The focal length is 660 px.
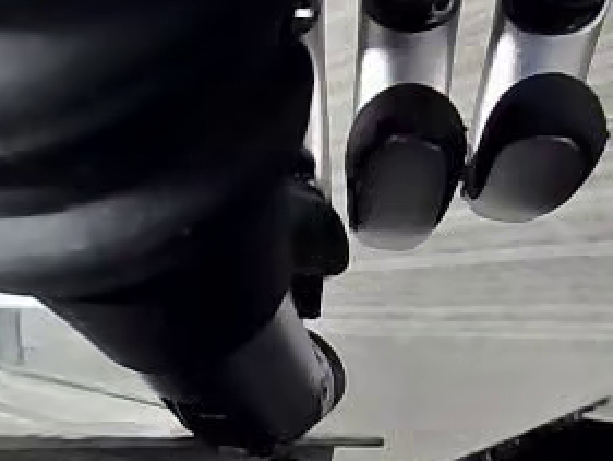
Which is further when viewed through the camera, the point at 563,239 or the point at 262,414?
the point at 563,239

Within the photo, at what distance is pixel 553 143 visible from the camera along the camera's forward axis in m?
0.12

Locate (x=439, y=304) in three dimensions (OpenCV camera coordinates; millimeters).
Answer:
(155, 86, 764)

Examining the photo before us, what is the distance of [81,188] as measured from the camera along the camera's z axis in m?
0.06

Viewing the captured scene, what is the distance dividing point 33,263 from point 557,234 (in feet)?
2.19

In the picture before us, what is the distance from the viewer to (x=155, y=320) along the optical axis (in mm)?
73

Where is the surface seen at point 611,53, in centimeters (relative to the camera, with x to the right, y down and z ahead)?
(28.5, -16.1, 66.2)

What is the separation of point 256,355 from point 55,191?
0.03 meters

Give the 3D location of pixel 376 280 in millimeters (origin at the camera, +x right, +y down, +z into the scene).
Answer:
(90, 65, 848)

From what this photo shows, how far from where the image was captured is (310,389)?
0.10 metres

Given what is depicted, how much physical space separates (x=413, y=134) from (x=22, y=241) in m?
0.07

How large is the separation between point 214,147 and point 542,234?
0.67 m

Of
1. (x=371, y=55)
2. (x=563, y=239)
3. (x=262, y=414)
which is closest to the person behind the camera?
(x=262, y=414)

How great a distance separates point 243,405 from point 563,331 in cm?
62.0

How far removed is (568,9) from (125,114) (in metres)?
0.08

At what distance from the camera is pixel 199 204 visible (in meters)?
0.06

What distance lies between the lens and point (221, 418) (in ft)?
0.30

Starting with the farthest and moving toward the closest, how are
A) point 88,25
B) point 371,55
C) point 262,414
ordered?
point 371,55
point 262,414
point 88,25

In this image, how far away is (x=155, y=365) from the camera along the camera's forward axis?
8.0cm

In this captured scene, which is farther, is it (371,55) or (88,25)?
(371,55)

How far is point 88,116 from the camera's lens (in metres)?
0.06

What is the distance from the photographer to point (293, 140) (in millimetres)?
71
